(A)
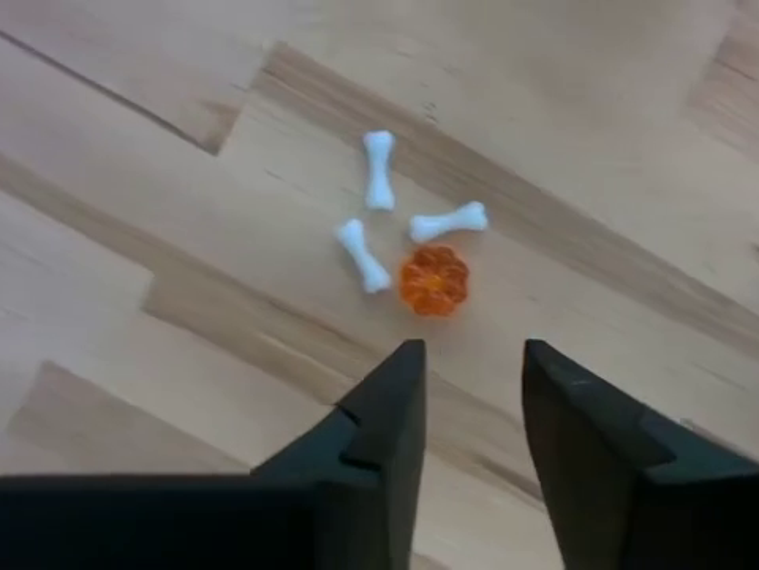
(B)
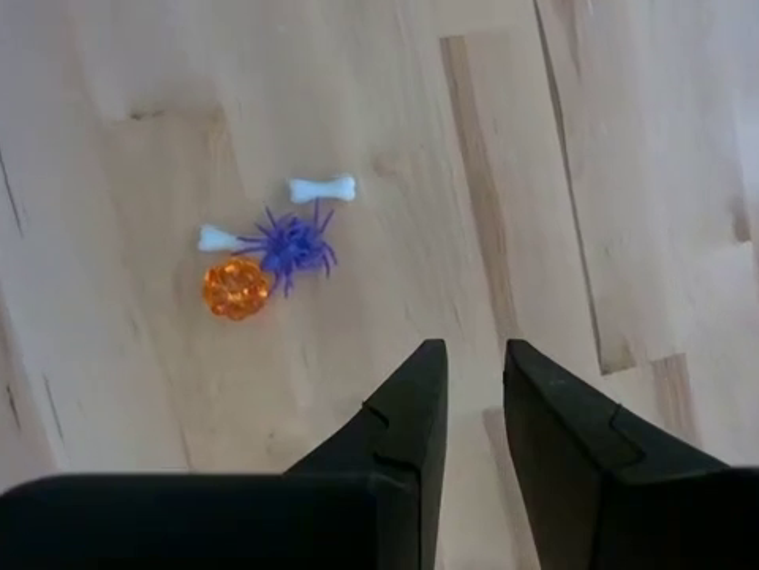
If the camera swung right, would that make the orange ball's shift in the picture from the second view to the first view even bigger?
no

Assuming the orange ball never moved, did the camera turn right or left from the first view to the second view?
right

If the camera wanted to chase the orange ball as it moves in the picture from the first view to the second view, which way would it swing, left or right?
left

